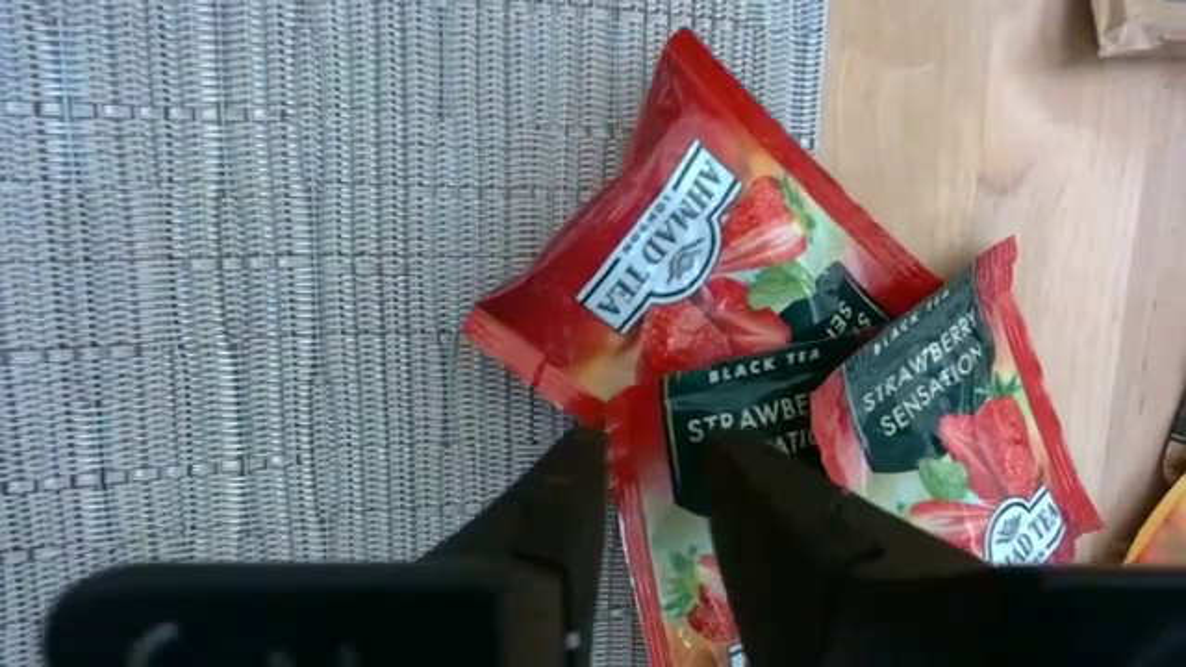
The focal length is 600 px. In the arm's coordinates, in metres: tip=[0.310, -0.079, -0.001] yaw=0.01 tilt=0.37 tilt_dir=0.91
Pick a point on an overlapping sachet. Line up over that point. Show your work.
Overlapping sachet: pixel (946, 417)
Where the gripper would land: (653, 439)
Gap right in the image ~ 0.052 m
Gap up in the image ~ 0.003 m
Image right, in the arm's axes = (cos(yaw), sin(yaw)) = (cos(0.01), sin(0.01)) = (1.000, 0.010)
Image up, in the arm's axes = (-sin(yaw), cos(yaw)) = (-0.010, 1.000)
Move = gap right * image right + gap up * image up = 0.052 * (1.000, 0.010) + 0.003 * (-0.010, 1.000) = (0.052, 0.004) m
Target = tip + move = (0.310, -0.079) + (0.052, 0.004) = (0.362, -0.075) m
Length of the move = sqrt(0.052**2 + 0.004**2) = 0.052 m
Lined up before moving (within 0.02 m)? 0.052 >= 0.02, so no
